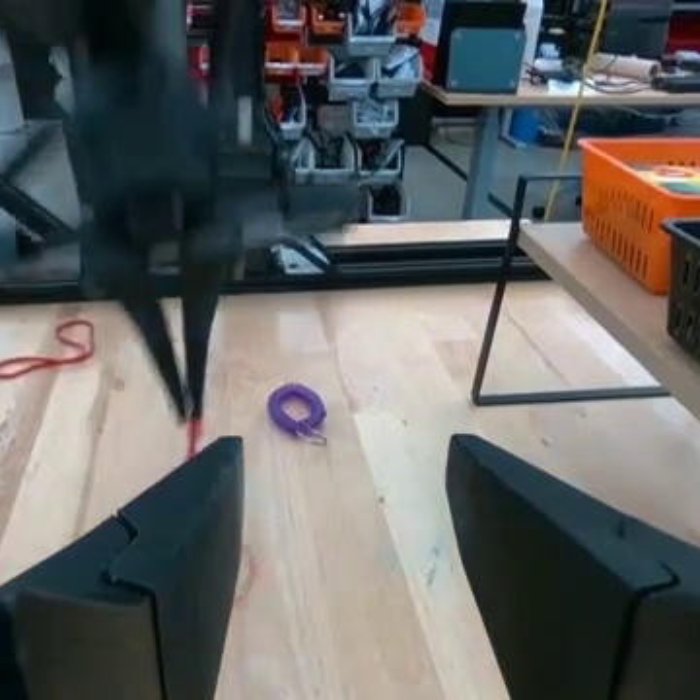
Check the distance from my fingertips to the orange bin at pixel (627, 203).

30.0 centimeters

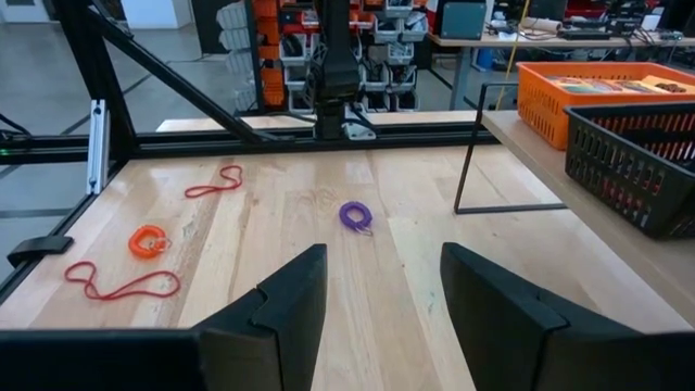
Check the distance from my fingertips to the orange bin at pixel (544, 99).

30.1 centimeters

